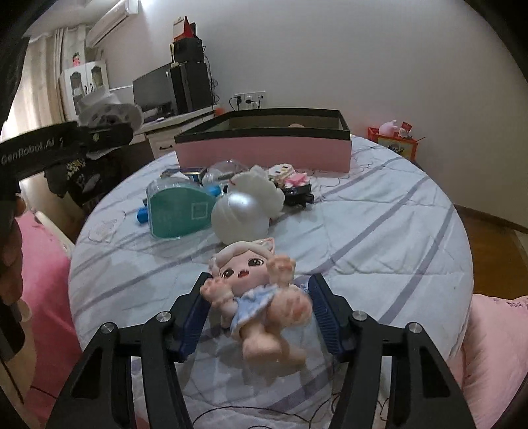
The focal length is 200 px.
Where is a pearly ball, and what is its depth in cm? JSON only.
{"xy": [239, 218], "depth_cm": 13.8}
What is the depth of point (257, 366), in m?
0.08
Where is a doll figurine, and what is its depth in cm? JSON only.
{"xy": [255, 298], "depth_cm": 8.5}
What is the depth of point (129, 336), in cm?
5.8
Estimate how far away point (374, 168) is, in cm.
24.9
